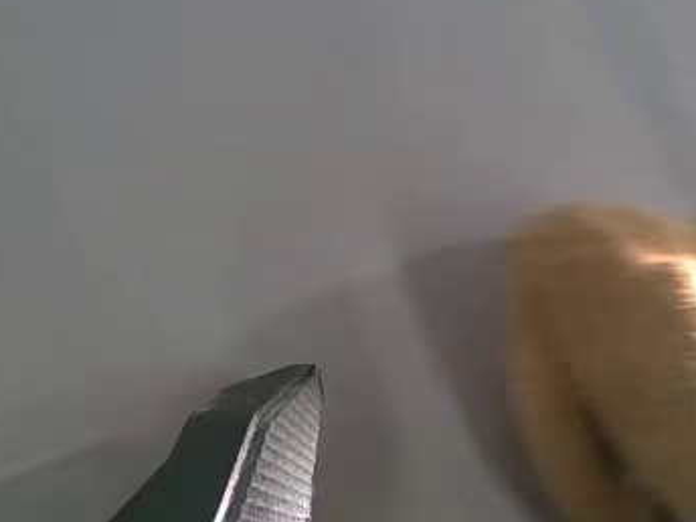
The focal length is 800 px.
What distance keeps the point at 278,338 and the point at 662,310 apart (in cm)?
6.5

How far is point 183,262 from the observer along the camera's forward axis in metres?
0.11

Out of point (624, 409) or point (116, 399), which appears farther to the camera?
point (624, 409)

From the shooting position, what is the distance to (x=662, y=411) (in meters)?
0.12

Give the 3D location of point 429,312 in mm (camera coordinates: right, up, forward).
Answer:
(14, -9, 132)

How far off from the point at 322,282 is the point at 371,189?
2.5 cm

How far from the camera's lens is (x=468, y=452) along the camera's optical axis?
122 millimetres

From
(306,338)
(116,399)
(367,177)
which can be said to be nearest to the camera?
(116,399)

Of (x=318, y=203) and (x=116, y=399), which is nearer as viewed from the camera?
(x=116, y=399)

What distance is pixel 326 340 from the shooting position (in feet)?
0.38

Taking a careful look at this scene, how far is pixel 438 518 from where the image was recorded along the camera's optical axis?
11.2cm

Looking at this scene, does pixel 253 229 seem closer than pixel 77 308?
No

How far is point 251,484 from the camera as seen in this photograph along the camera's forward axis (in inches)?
2.99

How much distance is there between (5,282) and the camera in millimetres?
93

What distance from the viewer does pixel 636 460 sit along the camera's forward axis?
0.13 m

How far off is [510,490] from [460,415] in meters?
0.01

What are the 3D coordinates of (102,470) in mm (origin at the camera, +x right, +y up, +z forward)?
(-25, -22, 84)

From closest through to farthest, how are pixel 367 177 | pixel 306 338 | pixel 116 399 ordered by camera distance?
pixel 116 399, pixel 306 338, pixel 367 177

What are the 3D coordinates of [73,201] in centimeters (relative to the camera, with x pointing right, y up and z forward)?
(-3.4, 0.7, 10.4)

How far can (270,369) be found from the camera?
106 mm

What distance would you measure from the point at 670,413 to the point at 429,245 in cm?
5.0

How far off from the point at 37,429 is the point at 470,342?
0.237 feet
